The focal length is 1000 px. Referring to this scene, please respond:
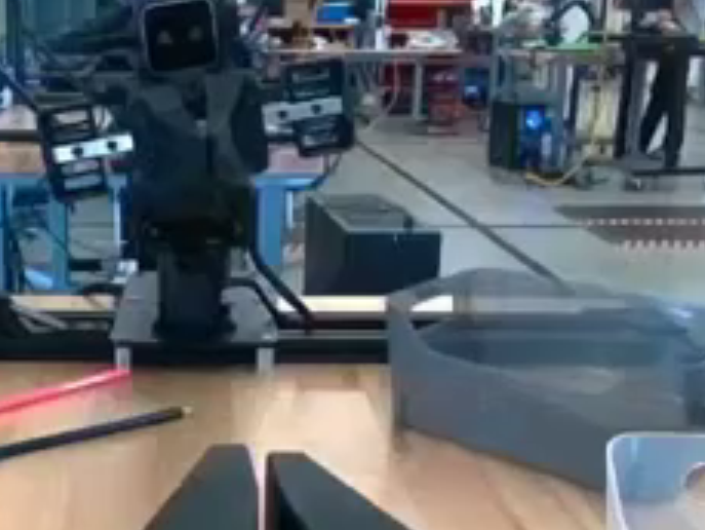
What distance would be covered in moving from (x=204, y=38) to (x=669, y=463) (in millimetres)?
341

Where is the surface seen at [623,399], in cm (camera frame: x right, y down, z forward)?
(14.6, 7.5, 58.3)

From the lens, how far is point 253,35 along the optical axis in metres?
0.65

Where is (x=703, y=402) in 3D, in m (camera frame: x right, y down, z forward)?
(0.191, 0.077, 0.592)

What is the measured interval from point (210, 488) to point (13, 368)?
0.68 meters

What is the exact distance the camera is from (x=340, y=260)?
2.68 meters

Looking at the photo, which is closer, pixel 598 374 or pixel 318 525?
pixel 318 525

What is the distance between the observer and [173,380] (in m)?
0.72

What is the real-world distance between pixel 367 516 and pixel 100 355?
69.2 cm

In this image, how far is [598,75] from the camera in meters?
5.70

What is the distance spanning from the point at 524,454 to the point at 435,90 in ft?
17.35

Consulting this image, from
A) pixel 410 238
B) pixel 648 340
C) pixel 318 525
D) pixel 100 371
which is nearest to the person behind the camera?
pixel 318 525

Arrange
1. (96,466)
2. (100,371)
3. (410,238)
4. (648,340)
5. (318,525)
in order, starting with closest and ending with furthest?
(318,525), (96,466), (100,371), (648,340), (410,238)

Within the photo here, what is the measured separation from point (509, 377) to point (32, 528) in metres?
0.29

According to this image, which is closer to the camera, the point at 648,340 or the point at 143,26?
the point at 143,26

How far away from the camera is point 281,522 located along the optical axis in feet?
0.32

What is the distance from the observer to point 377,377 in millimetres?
749

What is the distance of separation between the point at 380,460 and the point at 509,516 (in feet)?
0.30

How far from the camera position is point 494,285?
80.4 centimetres

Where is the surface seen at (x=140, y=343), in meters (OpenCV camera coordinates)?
(-0.160, 0.059, 0.737)

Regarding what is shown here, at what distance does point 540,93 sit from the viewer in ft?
18.59

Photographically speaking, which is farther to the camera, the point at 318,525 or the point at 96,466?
the point at 96,466

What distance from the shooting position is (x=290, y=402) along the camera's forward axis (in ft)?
2.26
